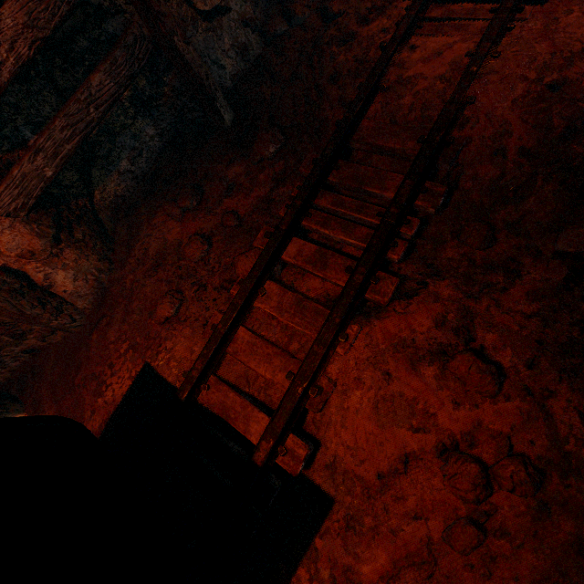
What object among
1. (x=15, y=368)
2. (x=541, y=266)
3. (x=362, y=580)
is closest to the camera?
(x=362, y=580)

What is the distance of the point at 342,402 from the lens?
187 cm

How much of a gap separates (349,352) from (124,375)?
190cm

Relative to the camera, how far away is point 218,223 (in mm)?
2883

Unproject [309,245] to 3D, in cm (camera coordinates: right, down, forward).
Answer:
(14, -36, 225)

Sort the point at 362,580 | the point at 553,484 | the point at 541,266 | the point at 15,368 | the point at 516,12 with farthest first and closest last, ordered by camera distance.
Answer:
the point at 15,368 → the point at 516,12 → the point at 541,266 → the point at 362,580 → the point at 553,484

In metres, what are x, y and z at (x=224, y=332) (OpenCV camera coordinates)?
(-0.49, 0.30, 2.14)

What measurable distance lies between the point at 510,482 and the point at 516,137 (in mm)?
2204

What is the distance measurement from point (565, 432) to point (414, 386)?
75 centimetres

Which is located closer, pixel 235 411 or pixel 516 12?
pixel 235 411

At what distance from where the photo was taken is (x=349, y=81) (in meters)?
2.72

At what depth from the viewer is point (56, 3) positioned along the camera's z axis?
80.8 inches

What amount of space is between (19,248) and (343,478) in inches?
118

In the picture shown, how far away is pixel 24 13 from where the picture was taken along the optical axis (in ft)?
6.41

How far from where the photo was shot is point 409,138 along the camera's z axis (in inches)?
89.7

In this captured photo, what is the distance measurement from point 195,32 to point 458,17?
8.31 feet

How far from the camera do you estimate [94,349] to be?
106 inches

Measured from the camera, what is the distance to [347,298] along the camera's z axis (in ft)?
6.34

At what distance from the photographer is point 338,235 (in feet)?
7.25

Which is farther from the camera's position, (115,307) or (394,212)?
(115,307)

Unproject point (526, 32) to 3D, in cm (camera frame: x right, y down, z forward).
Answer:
(182, -201, 226)

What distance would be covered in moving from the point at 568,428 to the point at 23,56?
4.11m

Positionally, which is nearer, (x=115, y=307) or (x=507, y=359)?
(x=507, y=359)
